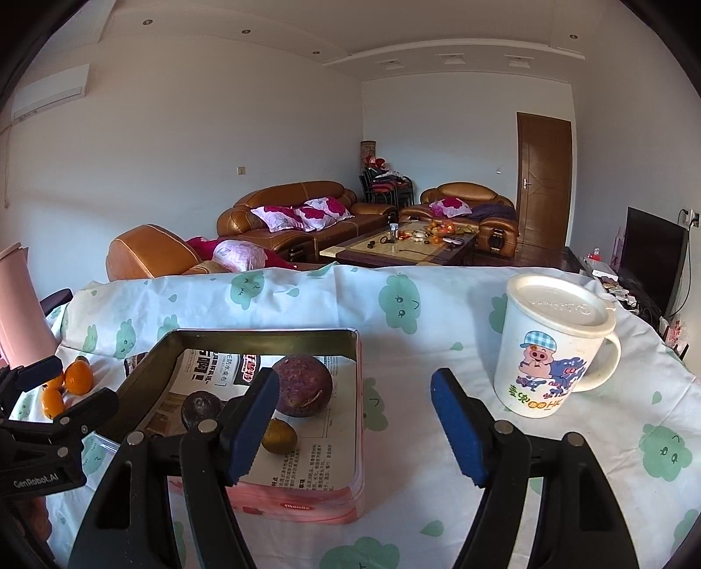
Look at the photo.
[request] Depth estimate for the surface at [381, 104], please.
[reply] Approx. 365.7 cm
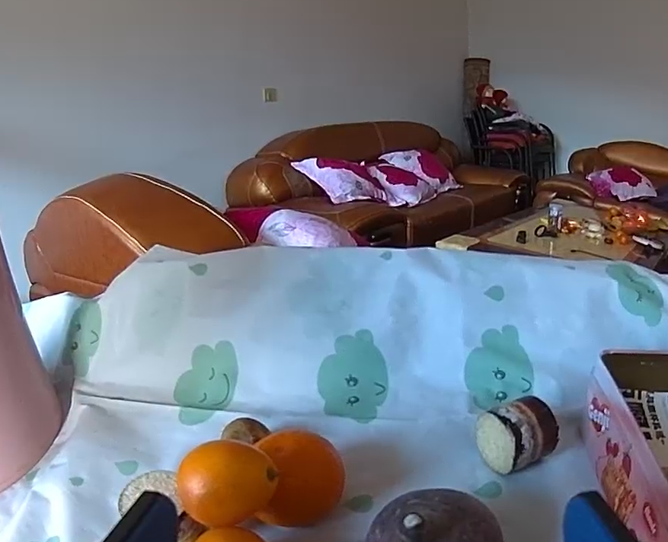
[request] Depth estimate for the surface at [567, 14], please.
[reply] Approx. 352.5 cm
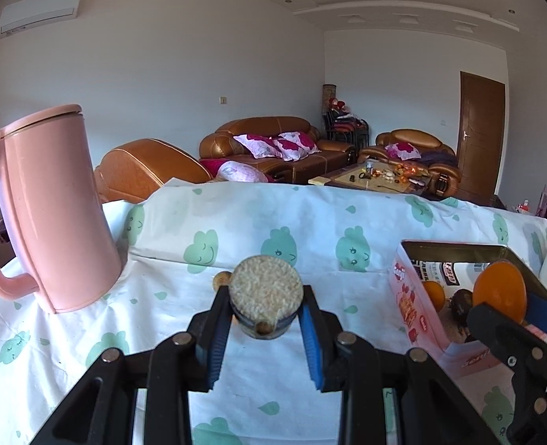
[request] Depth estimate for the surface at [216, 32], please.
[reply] Approx. 212.8 cm
